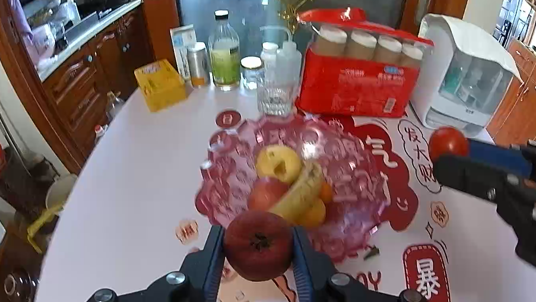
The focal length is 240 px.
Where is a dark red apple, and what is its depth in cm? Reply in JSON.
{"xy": [258, 238], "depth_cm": 10.4}
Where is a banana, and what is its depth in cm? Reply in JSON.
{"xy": [302, 193], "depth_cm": 30.4}
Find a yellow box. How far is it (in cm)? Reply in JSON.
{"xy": [161, 84], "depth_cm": 54.5}
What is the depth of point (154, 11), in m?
0.512
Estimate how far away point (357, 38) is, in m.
0.399
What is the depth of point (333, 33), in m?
0.392
